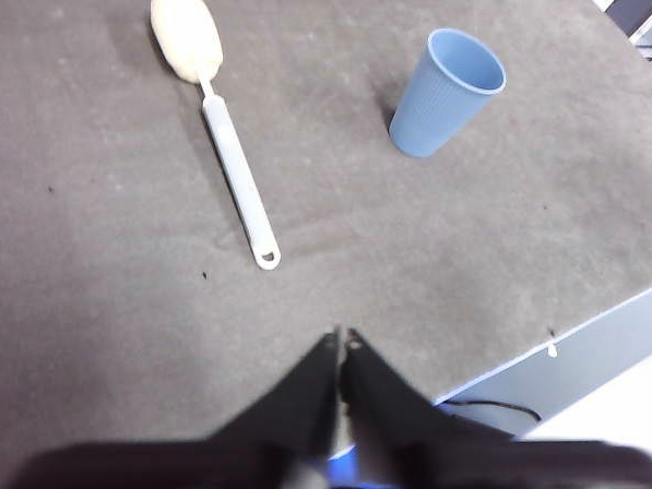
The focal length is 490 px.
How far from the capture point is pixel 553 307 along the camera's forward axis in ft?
1.571

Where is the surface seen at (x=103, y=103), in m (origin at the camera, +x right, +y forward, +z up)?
(-0.183, 0.418, 0.117)

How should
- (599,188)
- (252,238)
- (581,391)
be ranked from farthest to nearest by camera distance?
(599,188) → (581,391) → (252,238)

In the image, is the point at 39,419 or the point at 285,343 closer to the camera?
the point at 39,419

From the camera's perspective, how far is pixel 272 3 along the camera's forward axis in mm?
579

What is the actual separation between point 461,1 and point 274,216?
543mm

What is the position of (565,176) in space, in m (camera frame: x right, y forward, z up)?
(0.295, 0.606, 0.084)

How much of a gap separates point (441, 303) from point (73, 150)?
32.1 centimetres

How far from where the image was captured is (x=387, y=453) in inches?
3.00

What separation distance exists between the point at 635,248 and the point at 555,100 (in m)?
0.243

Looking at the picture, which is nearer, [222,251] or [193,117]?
[222,251]

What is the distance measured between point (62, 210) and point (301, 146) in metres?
0.211

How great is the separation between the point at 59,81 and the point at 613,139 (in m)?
0.686

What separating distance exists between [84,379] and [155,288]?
0.237ft

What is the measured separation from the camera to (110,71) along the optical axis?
0.439 meters

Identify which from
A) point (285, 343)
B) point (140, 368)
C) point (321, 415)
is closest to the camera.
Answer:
point (321, 415)

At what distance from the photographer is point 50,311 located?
319mm

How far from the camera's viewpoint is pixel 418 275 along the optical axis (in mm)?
440

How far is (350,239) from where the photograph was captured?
0.433 m

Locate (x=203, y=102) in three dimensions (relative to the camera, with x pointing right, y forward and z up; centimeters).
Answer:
(-10.5, 43.2, 12.3)

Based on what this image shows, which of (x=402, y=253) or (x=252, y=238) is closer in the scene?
(x=252, y=238)

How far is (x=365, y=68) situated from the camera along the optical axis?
1.892ft

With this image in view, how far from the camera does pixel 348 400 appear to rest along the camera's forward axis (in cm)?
11.4
